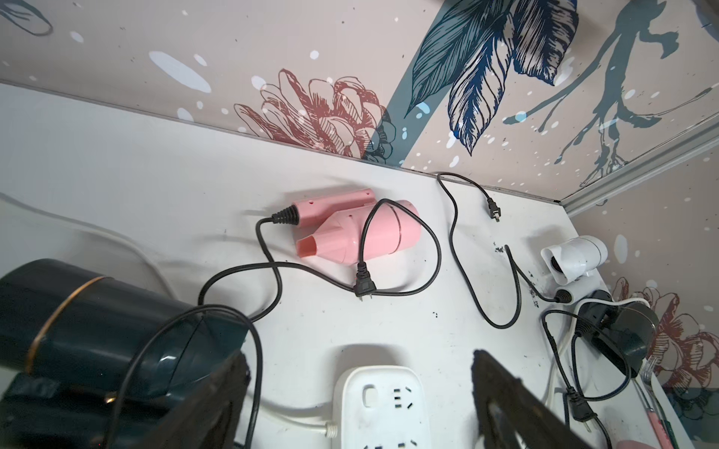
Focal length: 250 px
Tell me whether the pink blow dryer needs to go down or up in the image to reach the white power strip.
down
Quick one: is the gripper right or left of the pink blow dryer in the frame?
right
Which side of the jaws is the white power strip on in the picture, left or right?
right
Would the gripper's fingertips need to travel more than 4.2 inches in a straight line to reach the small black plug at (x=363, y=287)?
yes
